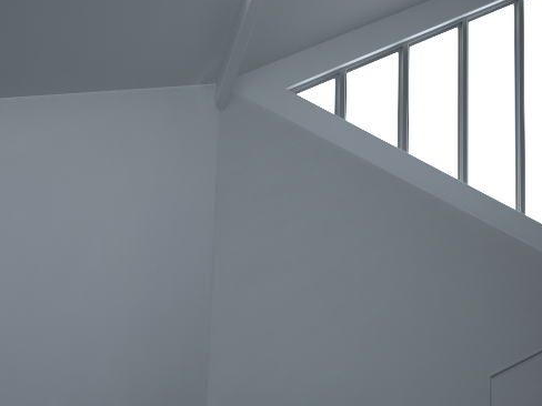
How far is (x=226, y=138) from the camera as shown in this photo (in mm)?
16572

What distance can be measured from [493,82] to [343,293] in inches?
219

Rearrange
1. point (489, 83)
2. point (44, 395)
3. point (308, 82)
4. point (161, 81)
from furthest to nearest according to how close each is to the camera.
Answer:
point (489, 83) > point (308, 82) > point (161, 81) > point (44, 395)

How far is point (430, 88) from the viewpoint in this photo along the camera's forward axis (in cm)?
1877

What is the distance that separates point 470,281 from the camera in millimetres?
17721

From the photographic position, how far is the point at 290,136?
17.0 m

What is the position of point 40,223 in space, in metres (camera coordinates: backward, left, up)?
(-12.57, 2.92, -0.26)

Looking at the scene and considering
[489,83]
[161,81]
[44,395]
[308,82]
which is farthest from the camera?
[489,83]

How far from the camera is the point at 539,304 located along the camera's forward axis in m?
18.1

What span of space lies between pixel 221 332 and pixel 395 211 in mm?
3867

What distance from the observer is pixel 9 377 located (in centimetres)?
1193

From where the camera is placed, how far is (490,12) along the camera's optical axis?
19.4 meters

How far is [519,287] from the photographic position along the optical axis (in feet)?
59.2

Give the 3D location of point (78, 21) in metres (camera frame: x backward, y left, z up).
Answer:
(-12.43, 2.41, 2.27)

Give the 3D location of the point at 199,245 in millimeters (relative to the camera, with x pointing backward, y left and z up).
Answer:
(-15842, 1147, -688)

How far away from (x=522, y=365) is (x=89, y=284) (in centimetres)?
855

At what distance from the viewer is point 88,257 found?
43.8 ft

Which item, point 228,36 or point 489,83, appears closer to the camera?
point 228,36

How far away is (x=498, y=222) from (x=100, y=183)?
7932 mm

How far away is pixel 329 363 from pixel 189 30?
602 cm

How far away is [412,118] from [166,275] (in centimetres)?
618

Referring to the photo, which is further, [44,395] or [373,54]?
[373,54]

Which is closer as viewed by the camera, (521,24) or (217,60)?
(217,60)
